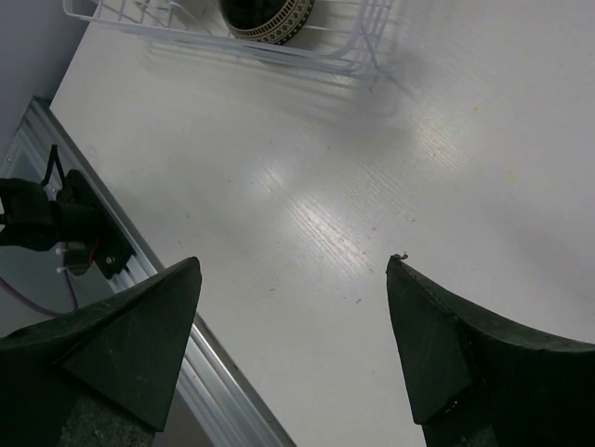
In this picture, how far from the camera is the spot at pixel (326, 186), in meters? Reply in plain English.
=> The camera depth at the spot at pixel (326, 186) is 0.413 metres.
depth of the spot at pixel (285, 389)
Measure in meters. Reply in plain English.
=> The range from the camera to the spot at pixel (285, 389) is 0.431 metres.
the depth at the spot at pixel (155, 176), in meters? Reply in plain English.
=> The range from the camera to the spot at pixel (155, 176) is 0.536 metres.
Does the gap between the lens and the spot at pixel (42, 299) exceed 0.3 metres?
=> yes
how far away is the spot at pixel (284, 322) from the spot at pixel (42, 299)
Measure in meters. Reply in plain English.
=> The spot at pixel (42, 299) and the spot at pixel (284, 322) are 0.510 metres apart.
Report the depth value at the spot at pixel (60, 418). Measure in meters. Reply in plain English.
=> The distance between the lens and the spot at pixel (60, 418) is 0.068 metres.
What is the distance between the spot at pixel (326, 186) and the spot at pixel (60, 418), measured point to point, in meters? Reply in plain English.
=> The spot at pixel (60, 418) lies at a distance from the spot at pixel (326, 186) of about 0.360 metres.
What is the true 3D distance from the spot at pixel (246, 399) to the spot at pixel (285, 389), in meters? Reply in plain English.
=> The real-world distance between the spot at pixel (246, 399) and the spot at pixel (285, 389) is approximately 0.060 metres.
